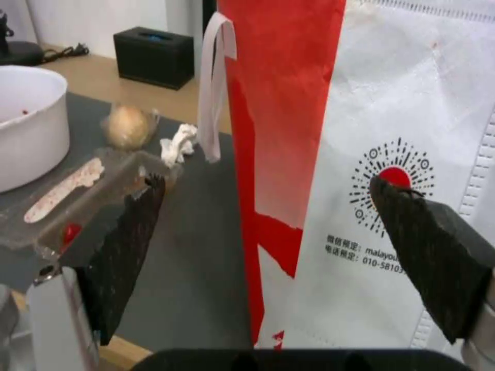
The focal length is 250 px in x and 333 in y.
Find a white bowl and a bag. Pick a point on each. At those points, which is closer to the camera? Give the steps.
White bowl: at (35, 142), depth: about 39.9 cm
Bag: at (351, 90), depth: about 13.9 cm
Depths: 13.9 < 39.9
Closer to the camera: bag
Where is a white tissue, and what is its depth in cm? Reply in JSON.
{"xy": [181, 146], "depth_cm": 49.9}
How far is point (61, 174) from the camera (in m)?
0.449
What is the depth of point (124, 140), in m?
0.495
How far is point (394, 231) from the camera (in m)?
0.106
